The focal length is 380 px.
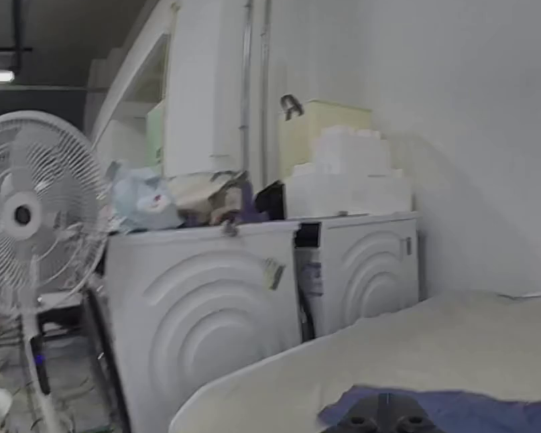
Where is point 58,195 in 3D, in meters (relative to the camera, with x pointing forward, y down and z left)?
(0.820, -0.053, 0.499)

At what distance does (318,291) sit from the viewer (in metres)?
1.218

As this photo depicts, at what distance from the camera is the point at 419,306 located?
1201 mm

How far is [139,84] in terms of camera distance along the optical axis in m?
3.792

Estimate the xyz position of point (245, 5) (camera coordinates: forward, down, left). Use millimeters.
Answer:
(2069, -1235, 223)

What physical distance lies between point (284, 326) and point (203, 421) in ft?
1.579

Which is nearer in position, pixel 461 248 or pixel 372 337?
pixel 372 337

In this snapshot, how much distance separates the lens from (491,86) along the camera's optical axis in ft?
4.316

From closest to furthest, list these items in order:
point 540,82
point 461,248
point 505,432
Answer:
point 505,432
point 540,82
point 461,248

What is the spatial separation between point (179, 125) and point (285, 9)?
37.98 inches

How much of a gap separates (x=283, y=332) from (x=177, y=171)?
5.127 feet

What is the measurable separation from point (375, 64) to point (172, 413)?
5.925 ft

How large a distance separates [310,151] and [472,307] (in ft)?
2.807

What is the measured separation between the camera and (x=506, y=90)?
4.134 ft

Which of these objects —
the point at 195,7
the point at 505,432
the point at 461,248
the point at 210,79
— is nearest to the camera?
the point at 505,432

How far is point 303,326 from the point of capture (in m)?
1.218

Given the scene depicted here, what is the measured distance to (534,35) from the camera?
1130mm

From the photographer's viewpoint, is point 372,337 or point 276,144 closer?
point 372,337

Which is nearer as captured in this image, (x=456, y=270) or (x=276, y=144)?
(x=456, y=270)

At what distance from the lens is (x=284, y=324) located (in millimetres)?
1125

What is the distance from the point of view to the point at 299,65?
2266 millimetres

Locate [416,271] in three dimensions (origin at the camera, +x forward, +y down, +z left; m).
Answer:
(1.503, 0.232, -0.609)

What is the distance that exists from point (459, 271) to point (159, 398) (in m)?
1.269
